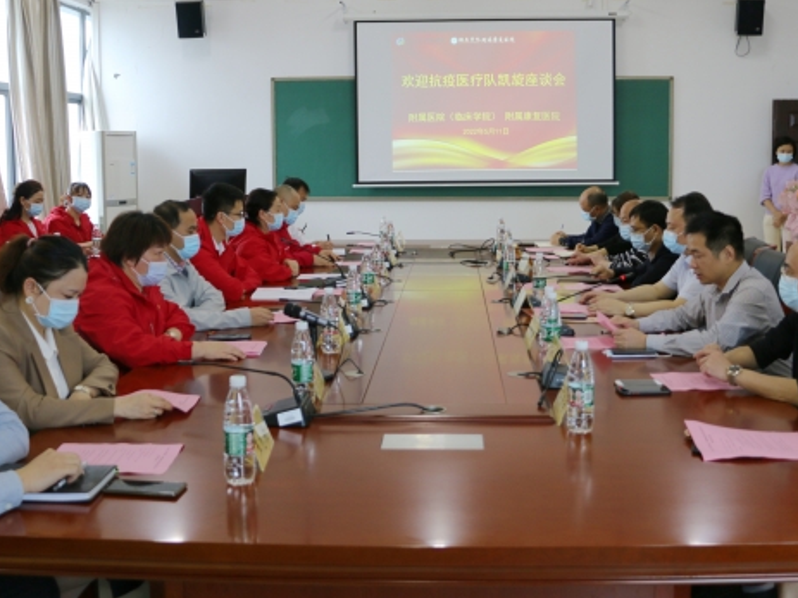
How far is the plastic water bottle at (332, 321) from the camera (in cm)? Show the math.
Edges: (330, 291), (330, 354)
Physical span ≈ 20.6 cm
Span in the image = 354 − 291 = 63 px
Focal length ≈ 920 px
Depth = focal length × physical span / span in the image = 920 × 20.6 / 63 = 300.8 cm
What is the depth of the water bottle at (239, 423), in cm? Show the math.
Edges: (233, 374), (241, 485)
Physical span ≈ 22.2 cm
Span in the image = √((241 − 233)² + (485 − 374)²) = 111 px
Depth = focal length × physical span / span in the image = 920 × 22.2 / 111 = 184.0 cm
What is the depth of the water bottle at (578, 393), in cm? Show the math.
Edges: (583, 340), (579, 434)
Physical span ≈ 22.2 cm
Span in the image = √((583 − 579)² + (434 − 340)²) = 94 px
Depth = focal length × physical span / span in the image = 920 × 22.2 / 94 = 217.3 cm
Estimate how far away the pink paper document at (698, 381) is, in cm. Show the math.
Edges: (650, 374), (735, 387)
Physical span ≈ 24.3 cm
Span in the image = √((735 − 650)² + (387 − 374)²) = 86 px
Depth = focal length × physical span / span in the image = 920 × 24.3 / 86 = 260.0 cm
